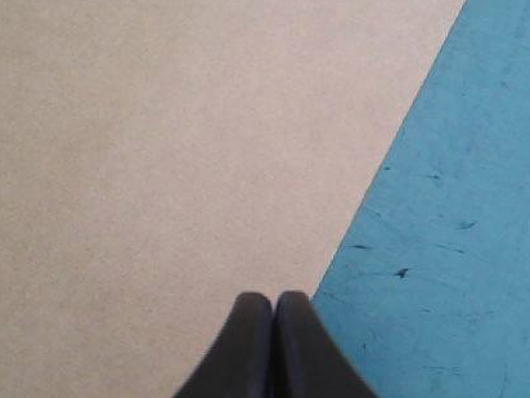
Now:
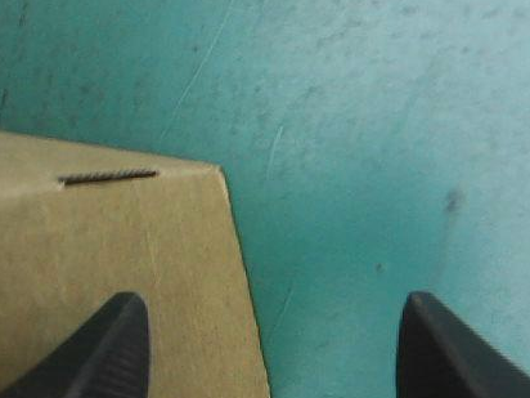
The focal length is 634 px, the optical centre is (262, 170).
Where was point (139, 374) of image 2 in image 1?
on the gripper
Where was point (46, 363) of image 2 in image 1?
on the gripper
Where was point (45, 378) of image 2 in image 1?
on the gripper
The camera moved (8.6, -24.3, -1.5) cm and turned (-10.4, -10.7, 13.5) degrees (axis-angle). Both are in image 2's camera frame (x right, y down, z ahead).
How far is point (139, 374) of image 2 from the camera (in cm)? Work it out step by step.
Same point in image 1: it moves with the camera, so can't triangulate
Estimated depth ≈ 11.4 cm
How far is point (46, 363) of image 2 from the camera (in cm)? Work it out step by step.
Same point in image 1: it moves with the camera, so can't triangulate
Estimated depth ≈ 9.1 cm
